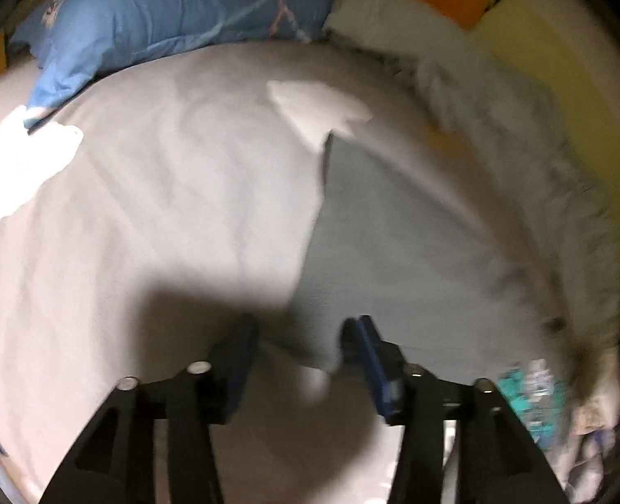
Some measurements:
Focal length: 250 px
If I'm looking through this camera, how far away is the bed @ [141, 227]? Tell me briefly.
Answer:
10.6 cm.
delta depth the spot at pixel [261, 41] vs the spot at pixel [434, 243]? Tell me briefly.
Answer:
Looks like 5.5 cm.
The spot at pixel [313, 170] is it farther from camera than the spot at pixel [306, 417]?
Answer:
Yep.
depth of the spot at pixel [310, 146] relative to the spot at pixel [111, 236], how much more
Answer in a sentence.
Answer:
That's about 8.4 cm.
